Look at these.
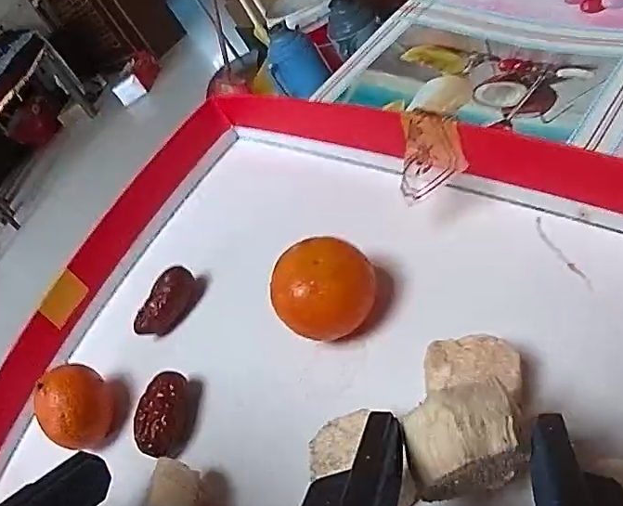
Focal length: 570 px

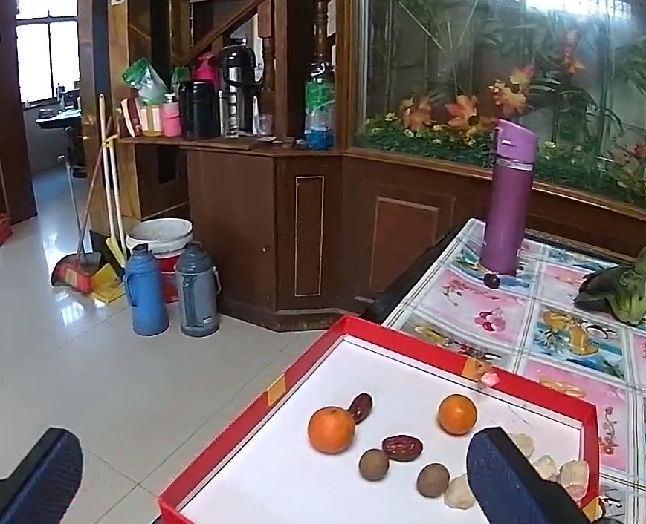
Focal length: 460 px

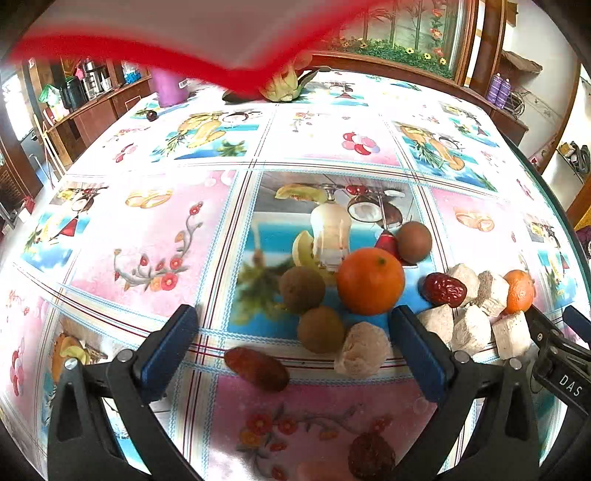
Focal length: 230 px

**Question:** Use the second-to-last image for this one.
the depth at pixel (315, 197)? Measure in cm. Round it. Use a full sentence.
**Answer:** From where the picture was taken, pixel (315, 197) is about 166 cm away.

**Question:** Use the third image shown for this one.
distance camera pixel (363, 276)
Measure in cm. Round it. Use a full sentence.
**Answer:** Pixel (363, 276) sits 9 cm from the camera.

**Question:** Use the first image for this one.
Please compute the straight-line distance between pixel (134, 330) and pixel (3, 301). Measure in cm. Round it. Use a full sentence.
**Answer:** The distance separating pixel (134, 330) and pixel (3, 301) is roughly 271 cm.

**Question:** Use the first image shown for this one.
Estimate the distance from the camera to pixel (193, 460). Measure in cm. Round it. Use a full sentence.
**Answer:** Pixel (193, 460) is at a depth of 18 cm.

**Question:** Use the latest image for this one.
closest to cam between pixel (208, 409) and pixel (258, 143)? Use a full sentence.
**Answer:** Looking at pixel (208, 409) and pixel (258, 143), the camera sits closer to pixel (208, 409).

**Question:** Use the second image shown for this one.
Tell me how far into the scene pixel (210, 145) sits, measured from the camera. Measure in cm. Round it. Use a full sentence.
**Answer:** Pixel (210, 145) appears at a camera distance of 163 cm.

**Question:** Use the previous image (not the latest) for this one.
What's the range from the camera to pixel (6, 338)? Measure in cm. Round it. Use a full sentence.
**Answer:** The distance from the camera to pixel (6, 338) is 163 cm.

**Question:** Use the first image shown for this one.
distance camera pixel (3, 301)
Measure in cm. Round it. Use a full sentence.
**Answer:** The image puts pixel (3, 301) at a depth of 252 cm.

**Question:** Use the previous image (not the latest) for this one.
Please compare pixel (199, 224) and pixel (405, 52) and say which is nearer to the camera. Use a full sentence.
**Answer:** Of pixel (199, 224) and pixel (405, 52), the one in front from the camera's view is pixel (405, 52).

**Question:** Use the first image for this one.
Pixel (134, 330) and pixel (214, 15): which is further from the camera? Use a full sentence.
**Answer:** Of pixel (134, 330) and pixel (214, 15), the one farther from the camera is pixel (214, 15).

